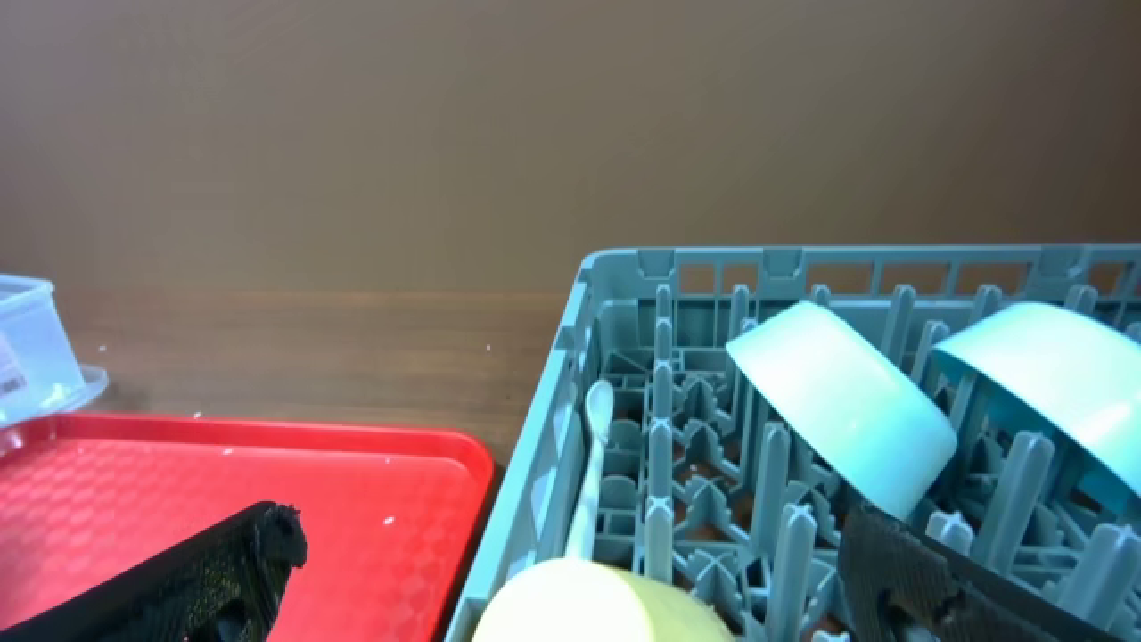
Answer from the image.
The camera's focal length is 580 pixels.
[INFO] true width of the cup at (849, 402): 5.2 cm
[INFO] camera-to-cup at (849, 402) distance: 24.9 cm
